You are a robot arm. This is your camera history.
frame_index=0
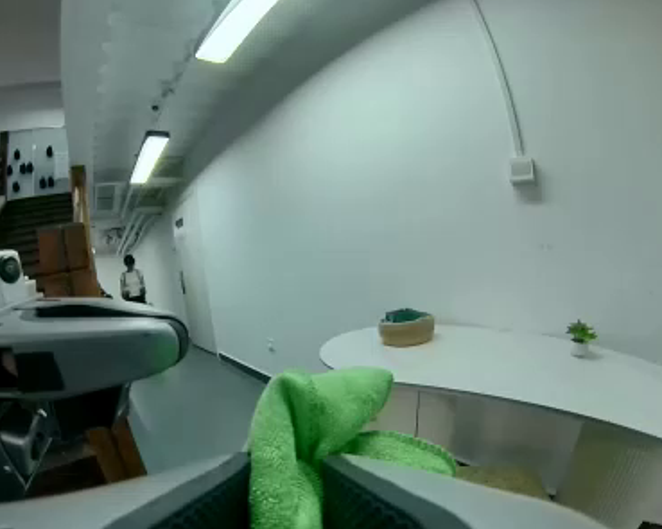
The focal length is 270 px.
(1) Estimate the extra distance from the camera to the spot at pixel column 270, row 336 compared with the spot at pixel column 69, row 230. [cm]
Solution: Roughly 153 centimetres
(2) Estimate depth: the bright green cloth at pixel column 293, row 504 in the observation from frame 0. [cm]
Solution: Roughly 7 centimetres
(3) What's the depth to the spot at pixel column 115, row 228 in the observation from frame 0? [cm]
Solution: Roughly 392 centimetres
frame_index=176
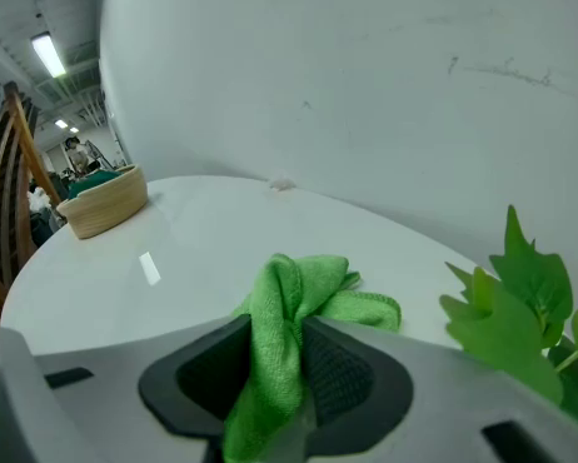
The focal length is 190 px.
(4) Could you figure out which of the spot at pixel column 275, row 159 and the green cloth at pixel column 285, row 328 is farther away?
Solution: The spot at pixel column 275, row 159
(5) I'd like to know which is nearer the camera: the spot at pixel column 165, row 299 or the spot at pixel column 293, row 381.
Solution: The spot at pixel column 293, row 381
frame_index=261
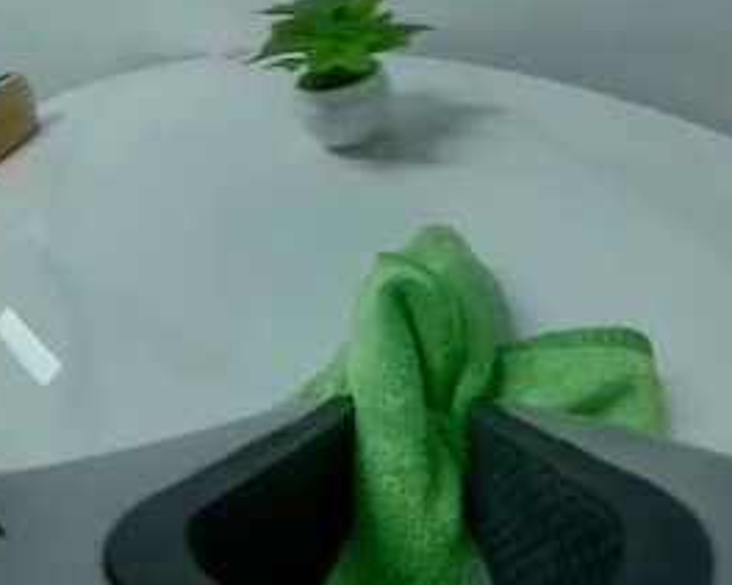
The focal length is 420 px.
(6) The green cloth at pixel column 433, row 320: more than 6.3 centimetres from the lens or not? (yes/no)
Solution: Yes
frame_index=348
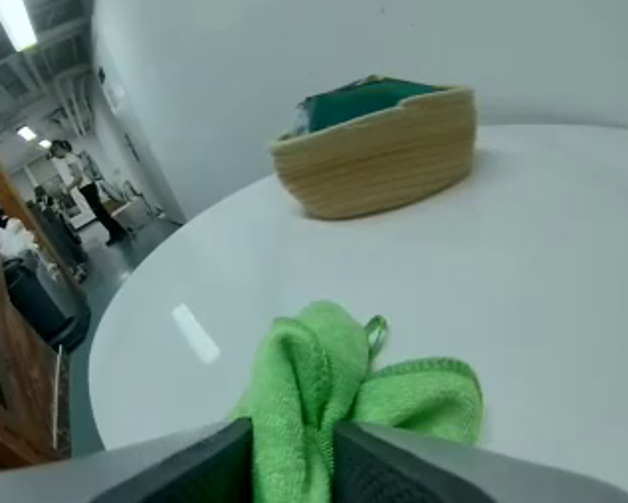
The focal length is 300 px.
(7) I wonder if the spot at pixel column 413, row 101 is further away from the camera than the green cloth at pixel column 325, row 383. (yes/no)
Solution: Yes
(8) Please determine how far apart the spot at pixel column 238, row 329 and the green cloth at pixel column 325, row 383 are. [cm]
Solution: Roughly 10 centimetres
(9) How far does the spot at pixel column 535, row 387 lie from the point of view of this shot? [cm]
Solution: Roughly 10 centimetres
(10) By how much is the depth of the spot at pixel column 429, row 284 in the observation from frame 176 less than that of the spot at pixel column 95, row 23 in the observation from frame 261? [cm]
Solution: 41 centimetres
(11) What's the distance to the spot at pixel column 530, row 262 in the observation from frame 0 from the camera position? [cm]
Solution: Roughly 90 centimetres
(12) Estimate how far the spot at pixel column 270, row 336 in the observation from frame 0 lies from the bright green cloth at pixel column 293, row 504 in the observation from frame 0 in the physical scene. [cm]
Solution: Roughly 214 centimetres
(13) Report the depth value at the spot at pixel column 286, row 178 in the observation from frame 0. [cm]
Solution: Roughly 181 centimetres
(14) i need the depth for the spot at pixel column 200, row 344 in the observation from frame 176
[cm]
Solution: Roughly 7 centimetres
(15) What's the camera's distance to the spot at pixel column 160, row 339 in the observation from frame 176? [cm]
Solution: Roughly 6 centimetres
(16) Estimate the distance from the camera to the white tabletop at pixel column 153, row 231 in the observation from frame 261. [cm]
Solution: Roughly 24 centimetres
